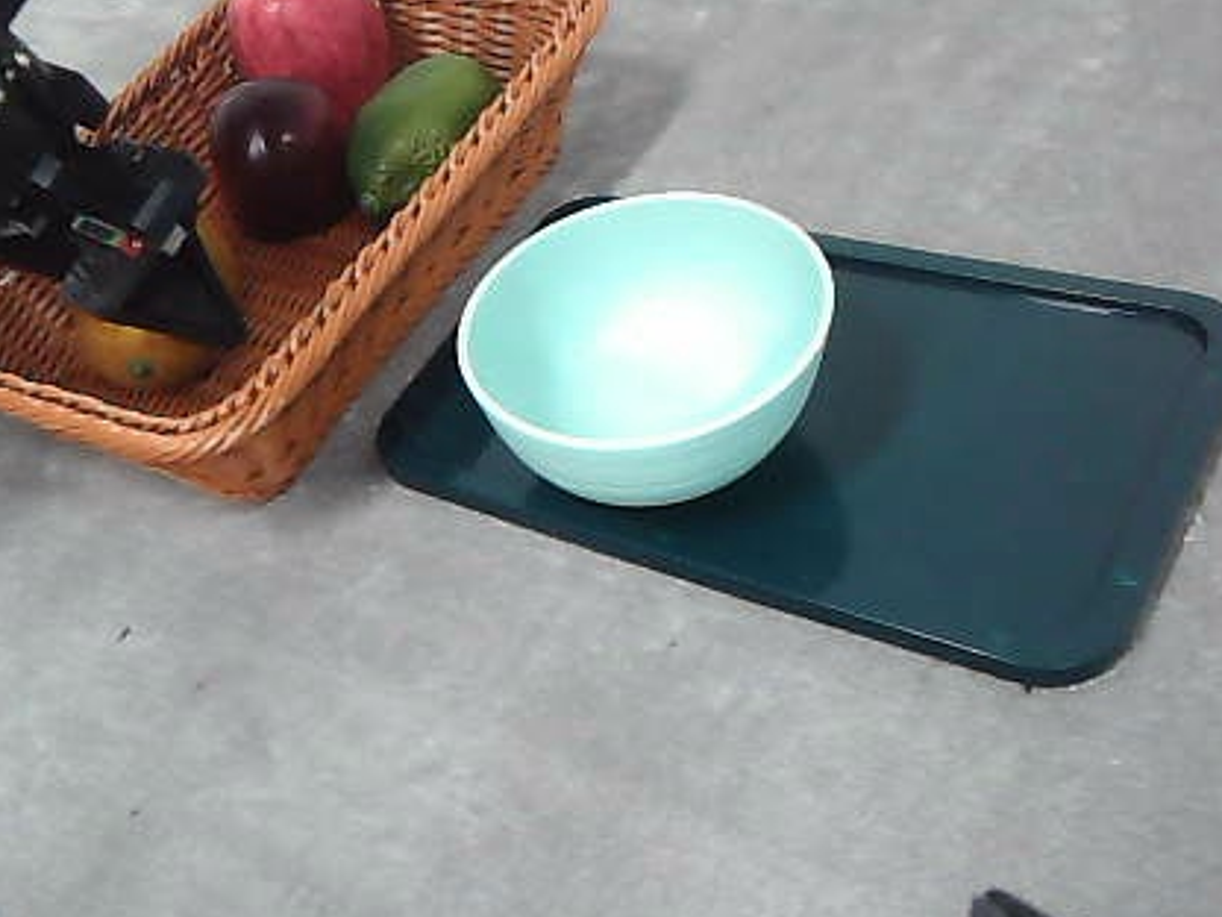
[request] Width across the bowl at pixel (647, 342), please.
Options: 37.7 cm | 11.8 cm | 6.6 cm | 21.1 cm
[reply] 11.8 cm
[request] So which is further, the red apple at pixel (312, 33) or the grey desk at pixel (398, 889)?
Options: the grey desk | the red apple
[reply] the red apple
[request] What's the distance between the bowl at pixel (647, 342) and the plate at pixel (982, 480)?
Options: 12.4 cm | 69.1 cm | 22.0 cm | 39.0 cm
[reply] 12.4 cm
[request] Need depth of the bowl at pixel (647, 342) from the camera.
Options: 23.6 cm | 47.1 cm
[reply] 47.1 cm
